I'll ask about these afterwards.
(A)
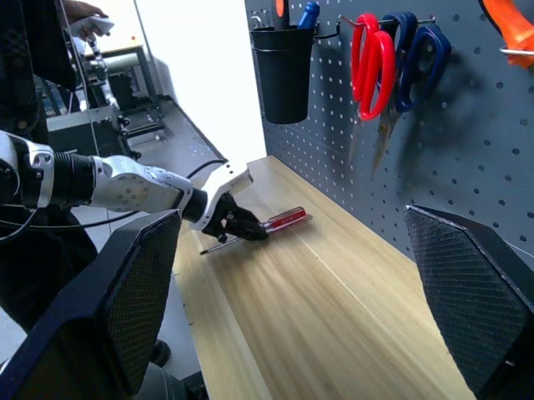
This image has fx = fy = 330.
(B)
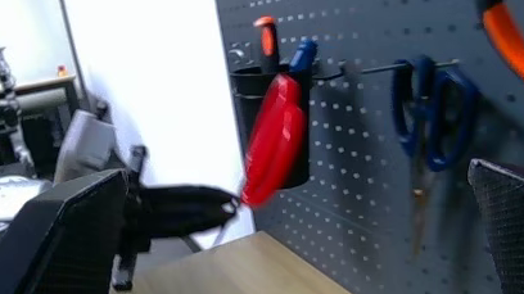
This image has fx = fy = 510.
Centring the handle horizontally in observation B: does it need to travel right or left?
Left.

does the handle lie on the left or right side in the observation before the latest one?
Right.

